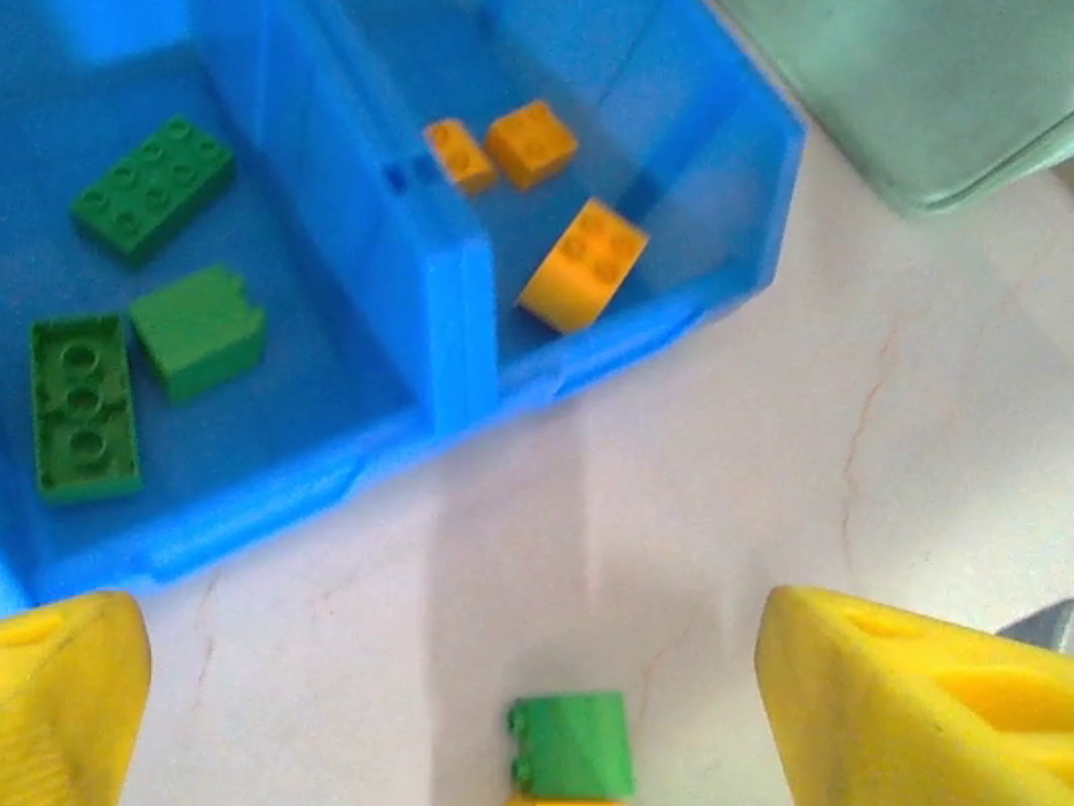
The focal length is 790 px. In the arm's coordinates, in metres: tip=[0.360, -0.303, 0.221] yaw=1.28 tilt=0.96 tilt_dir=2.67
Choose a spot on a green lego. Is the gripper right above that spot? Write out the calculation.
Green lego: at (201, 331)
Spot straight below the gripper: (306, 714)
Error right in the picture ≈ -0.050 m
Error up in the picture ≈ 0.123 m
Picture right, in the arm's axes = (cos(yaw), sin(yaw)) = (cos(1.28), sin(1.28)) = (0.287, 0.958)
Picture up, in the arm's axes = (-sin(yaw), cos(yaw)) = (-0.958, 0.287)
Move = error right × picture right + error up × picture up = -0.050 × (0.287, 0.958) + 0.123 × (-0.958, 0.287) = (-0.132, -0.013) m
Goal = tip + move = (0.360, -0.303) + (-0.132, -0.013) = (0.228, -0.316) m
Length of the move = √((-0.132)² + (-0.013)²) = 0.133 m
Lined up (within 0.02 m)? 0.133 ≥ 0.02, so no
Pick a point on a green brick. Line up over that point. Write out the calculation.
Green brick: at (82, 385)
Spot straight below the gripper: (306, 714)
Error right in the picture ≈ -0.088 m
Error up in the picture ≈ 0.102 m
Picture right, in the arm's axes = (cos(yaw), sin(yaw)) = (cos(1.28), sin(1.28)) = (0.287, 0.958)
Picture up, in the arm's axes = (-sin(yaw), cos(yaw)) = (-0.958, 0.287)
Move = error right × picture right + error up × picture up = -0.088 × (0.287, 0.958) + 0.102 × (-0.958, 0.287) = (-0.123, -0.055) m
Goal = tip + move = (0.360, -0.303) + (-0.123, -0.055) = (0.237, -0.358) m
Length of the move = √((-0.123)² + (-0.055)²) = 0.135 m
Lined up already (within 0.02 m)? 0.135 ≥ 0.02, so no
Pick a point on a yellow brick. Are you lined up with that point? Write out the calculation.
Yellow brick: at (577, 281)
Spot straight below the gripper: (306, 714)
Error right in the picture ≈ 0.093 m
Error up in the picture ≈ 0.158 m
Picture right, in the arm's axes = (cos(yaw), sin(yaw)) = (cos(1.28), sin(1.28)) = (0.287, 0.958)
Picture up, in the arm's axes = (-sin(yaw), cos(yaw)) = (-0.958, 0.287)
Move = error right × picture right + error up × picture up = 0.093 × (0.287, 0.958) + 0.158 × (-0.958, 0.287) = (-0.125, 0.134) m
Goal = tip + move = (0.360, -0.303) + (-0.125, 0.134) = (0.235, -0.169) m
Length of the move = √((-0.125)² + 0.134²) = 0.183 m
Lined up (within 0.02 m)? 0.183 ≥ 0.02, so no
